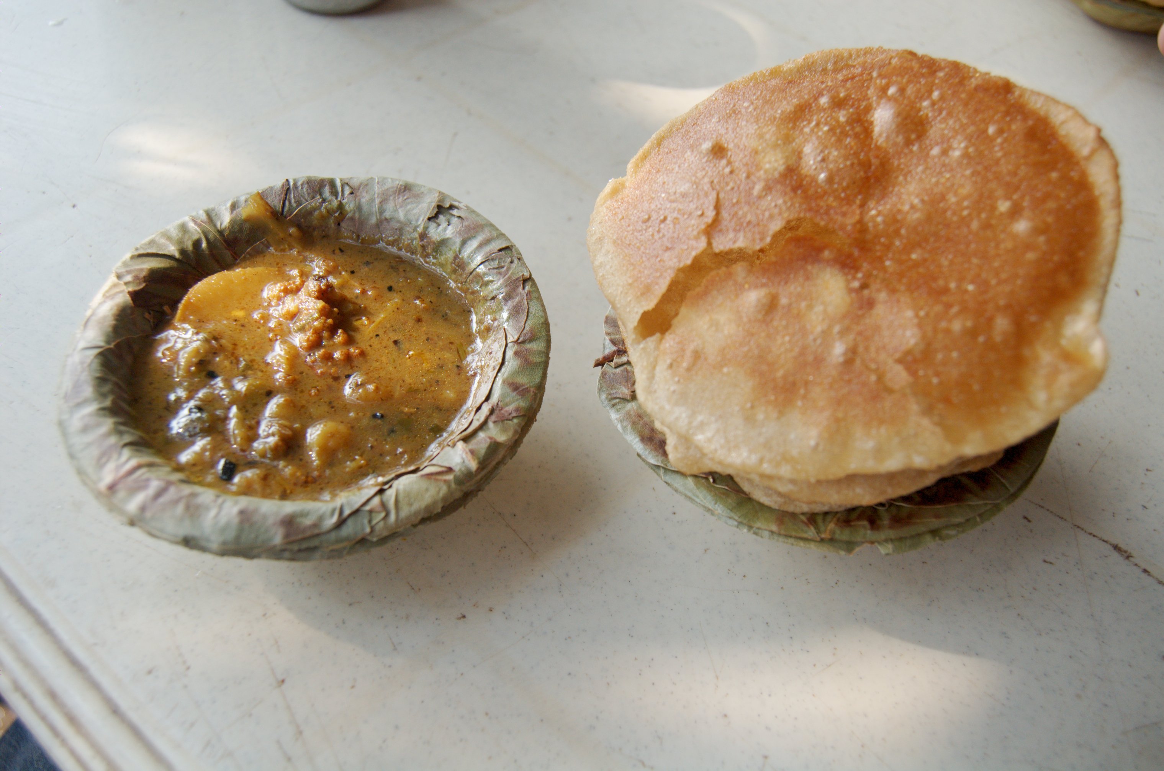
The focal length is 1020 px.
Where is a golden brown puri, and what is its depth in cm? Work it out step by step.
Location: (858, 268)
Opposite edges: (616, 309), (1114, 226)
Span in pixels = sqrt((1114 - 616)**2 + (309 - 226)**2) = 505 px
True span ~ 12.5 cm
Distance from the camera = focal length * true span / span in pixels = 1020 * 12.5 / 505 = 25.2 cm
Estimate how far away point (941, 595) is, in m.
0.299
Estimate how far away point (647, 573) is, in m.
0.305
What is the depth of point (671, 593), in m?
0.302
